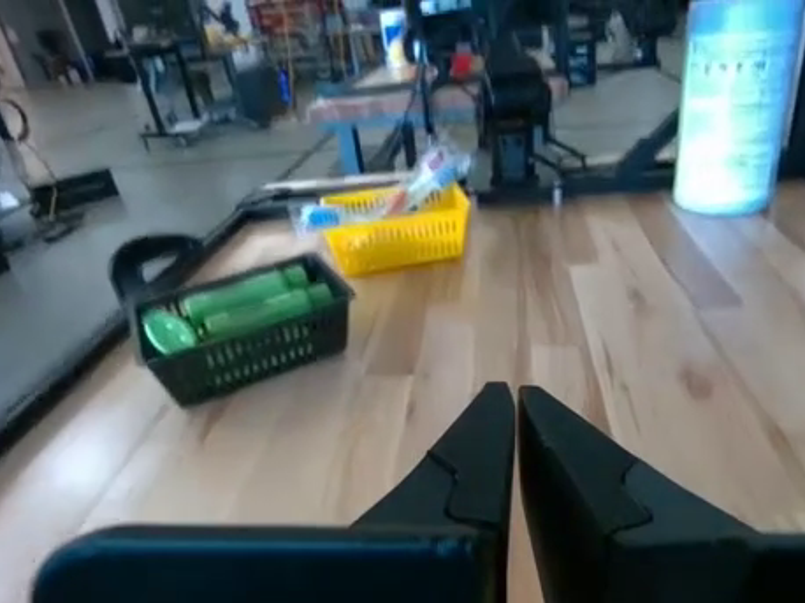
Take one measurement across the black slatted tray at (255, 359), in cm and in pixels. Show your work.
Actual span ≈ 14.6 cm
Edges: (138, 353), (348, 308)
Span in the image = √((348 - 138)² + (353 - 308)²) = 215 px
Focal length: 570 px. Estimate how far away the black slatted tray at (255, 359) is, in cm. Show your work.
Depth = focal length × actual span / span in the image = 570 × 14.6 / 215 = 38.7 cm
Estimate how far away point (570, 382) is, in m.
0.398
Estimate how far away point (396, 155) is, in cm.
264.8
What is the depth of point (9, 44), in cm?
472.2
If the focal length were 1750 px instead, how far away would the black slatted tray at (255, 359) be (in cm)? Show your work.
Depth = focal length × actual span / span in the image = 1750 × 14.6 / 215 = 118.8 cm
